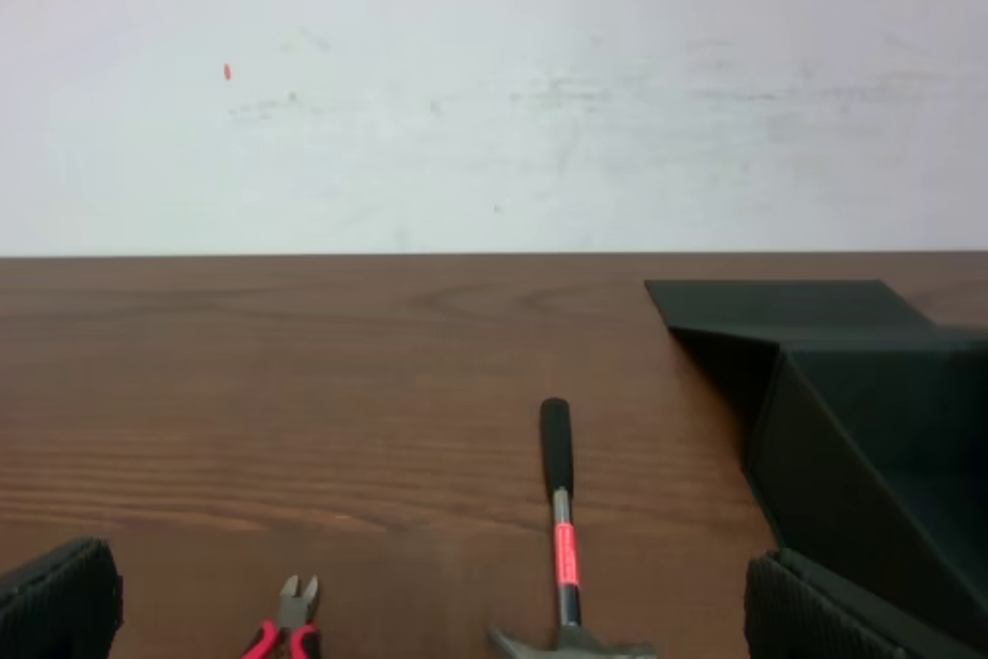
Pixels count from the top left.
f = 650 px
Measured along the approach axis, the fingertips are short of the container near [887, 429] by 203 mm.
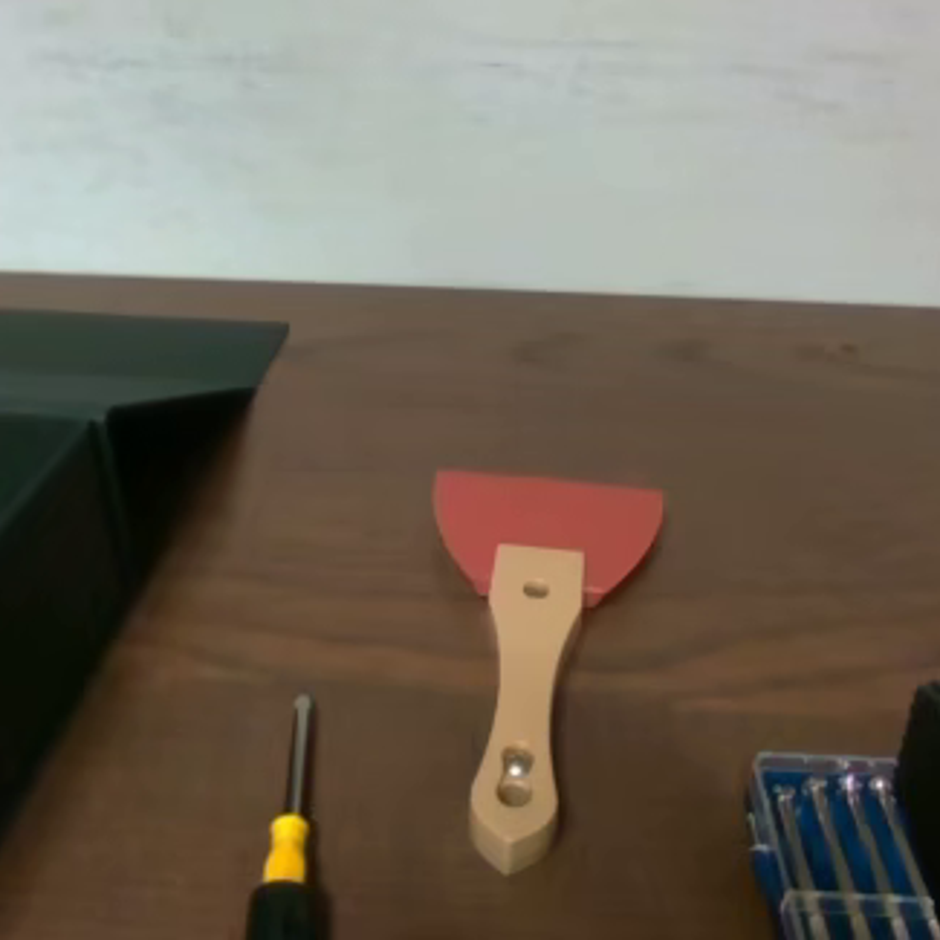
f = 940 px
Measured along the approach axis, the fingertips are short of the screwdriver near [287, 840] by 110 mm.
